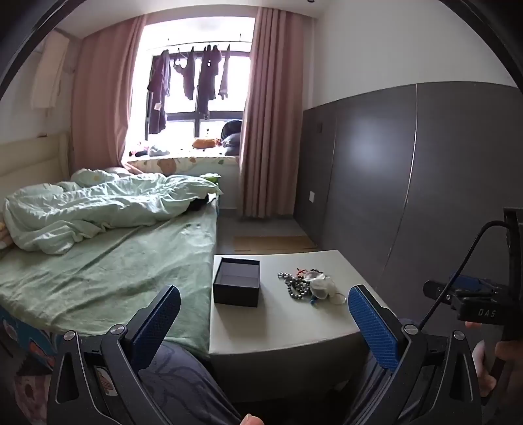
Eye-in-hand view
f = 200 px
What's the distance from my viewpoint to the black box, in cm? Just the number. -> 45.4
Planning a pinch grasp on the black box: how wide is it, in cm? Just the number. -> 10.6
